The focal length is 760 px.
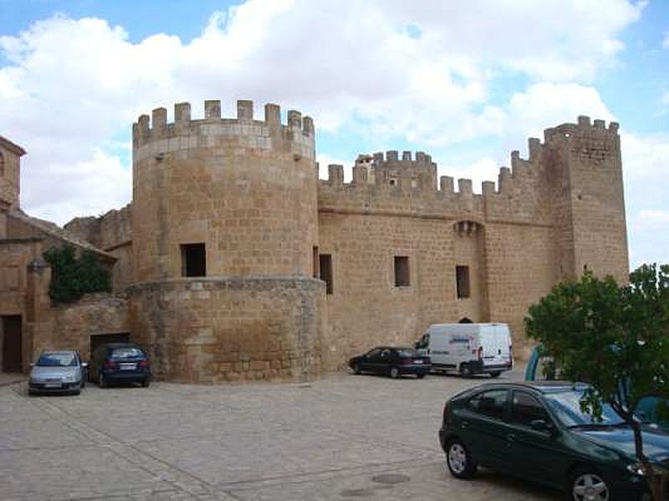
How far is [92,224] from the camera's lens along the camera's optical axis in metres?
35.3

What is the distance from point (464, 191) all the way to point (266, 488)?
23.7m

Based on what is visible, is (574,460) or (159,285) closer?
(574,460)

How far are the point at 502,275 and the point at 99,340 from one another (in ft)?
53.7

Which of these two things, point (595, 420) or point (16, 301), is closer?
point (595, 420)

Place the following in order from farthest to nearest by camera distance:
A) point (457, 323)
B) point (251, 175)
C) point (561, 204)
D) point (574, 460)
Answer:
point (561, 204) > point (457, 323) > point (251, 175) > point (574, 460)

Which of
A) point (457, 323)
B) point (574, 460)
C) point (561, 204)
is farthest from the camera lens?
point (561, 204)

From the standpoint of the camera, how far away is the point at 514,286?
3225cm

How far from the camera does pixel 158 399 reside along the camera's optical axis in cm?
1842

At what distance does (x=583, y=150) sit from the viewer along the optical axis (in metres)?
33.3

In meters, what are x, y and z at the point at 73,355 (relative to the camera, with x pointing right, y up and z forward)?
(-7.01, -2.82, 20.52)

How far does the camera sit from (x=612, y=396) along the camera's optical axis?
278 inches

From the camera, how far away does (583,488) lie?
7688 mm

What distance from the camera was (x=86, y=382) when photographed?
2298cm

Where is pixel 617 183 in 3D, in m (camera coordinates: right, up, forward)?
(12.76, 3.03, 34.47)

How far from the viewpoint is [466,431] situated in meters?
9.48

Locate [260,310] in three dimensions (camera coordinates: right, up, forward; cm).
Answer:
(-220, -178, 2272)

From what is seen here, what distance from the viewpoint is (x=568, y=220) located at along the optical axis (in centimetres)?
3300

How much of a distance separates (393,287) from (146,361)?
1076cm

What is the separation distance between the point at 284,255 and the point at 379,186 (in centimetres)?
706

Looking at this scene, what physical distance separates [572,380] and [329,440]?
6034 millimetres

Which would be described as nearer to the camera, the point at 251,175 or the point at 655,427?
the point at 655,427

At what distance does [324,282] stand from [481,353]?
5691 mm
